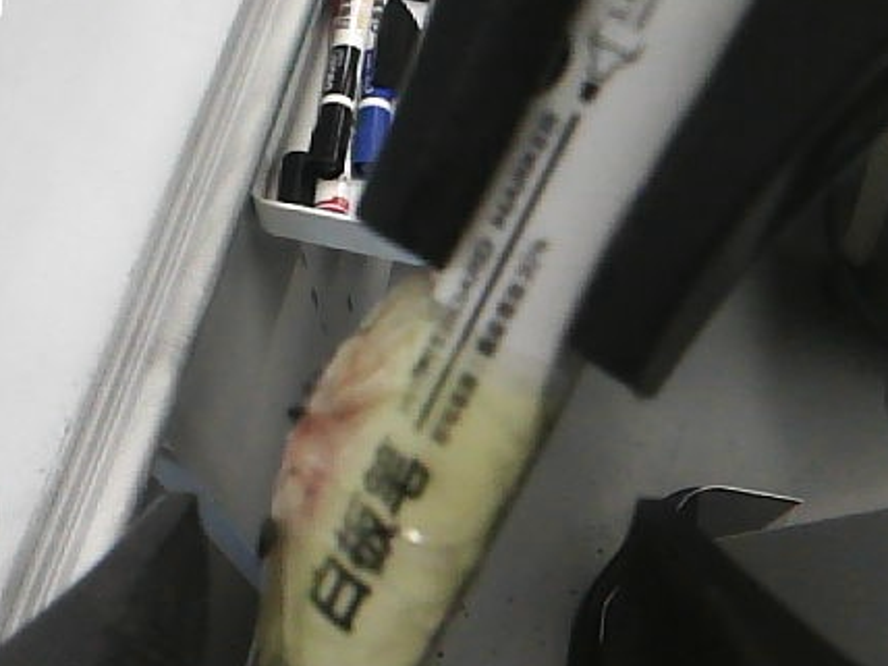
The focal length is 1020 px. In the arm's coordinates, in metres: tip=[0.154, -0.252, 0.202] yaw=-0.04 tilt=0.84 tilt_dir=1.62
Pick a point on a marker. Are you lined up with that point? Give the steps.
Marker: pixel (326, 152)
Spot straight below the gripper: (410, 569)
Error right in the image ≈ -0.054 m
Error up in the image ≈ 0.225 m
Image right, in the arm's axes = (cos(yaw), sin(yaw)) = (cos(-0.04), sin(-0.04)) = (0.999, -0.040)
Image up, in the arm's axes = (-sin(yaw), cos(yaw)) = (0.040, 0.999)
Move = error right · image right + error up · image up = -0.054 · (0.999, -0.040) + 0.225 · (0.040, 0.999) = (-0.045, 0.227) m
Target = tip + move = (0.154, -0.252) + (-0.045, 0.227) = (0.109, -0.025) m
Length of the move = √((-0.045)² + 0.227²) = 0.231 m
Lined up (within 0.02 m)? 0.231 ≥ 0.02, so no
